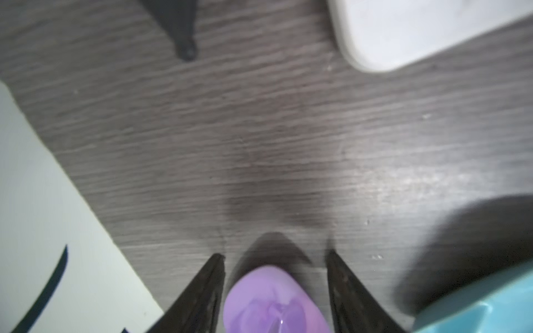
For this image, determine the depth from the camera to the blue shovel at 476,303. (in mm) 78 millimetres
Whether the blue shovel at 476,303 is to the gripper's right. yes
